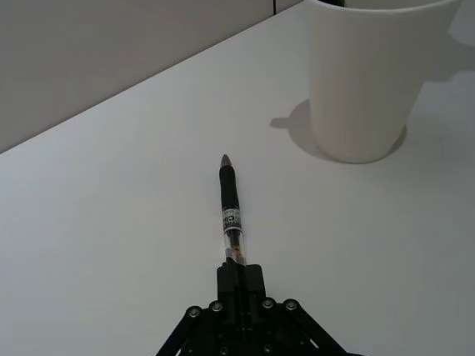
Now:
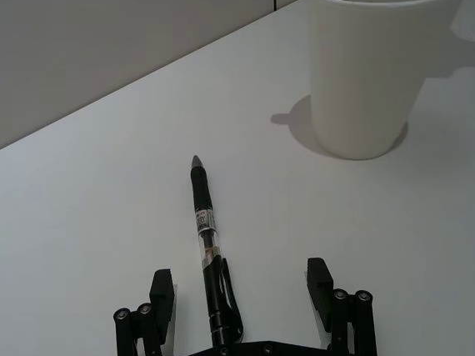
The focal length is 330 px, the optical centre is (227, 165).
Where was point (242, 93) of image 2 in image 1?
[241, 97]
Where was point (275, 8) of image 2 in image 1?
[274, 12]
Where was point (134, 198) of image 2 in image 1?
[134, 202]
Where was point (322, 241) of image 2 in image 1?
[322, 245]
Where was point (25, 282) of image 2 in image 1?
[26, 285]
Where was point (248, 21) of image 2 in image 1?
[248, 25]
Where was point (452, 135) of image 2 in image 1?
[450, 139]
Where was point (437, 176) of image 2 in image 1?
[436, 180]
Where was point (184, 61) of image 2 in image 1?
[184, 65]
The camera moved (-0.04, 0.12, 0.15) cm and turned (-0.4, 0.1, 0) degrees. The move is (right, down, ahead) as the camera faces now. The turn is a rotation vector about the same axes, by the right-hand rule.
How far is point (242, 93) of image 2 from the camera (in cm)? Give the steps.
Match in image 1: (241, 97)
Lens distortion: small
Corrected for the turn = (241, 97) rotated by (0.4, -0.1, 0) degrees = (240, 95)
Shift in x = 240 - 242 = -2 px, too small to triangulate
Depth by eye ≈ 33.3 cm
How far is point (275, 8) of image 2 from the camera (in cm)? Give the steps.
Match in image 1: (274, 12)
Lens distortion: small
Corrected for the turn = (274, 12) rotated by (0.4, -0.1, 0) degrees = (274, 9)
Shift in x = 274 - 275 = -1 px, too small to triangulate
Depth by eye ≈ 46.1 cm
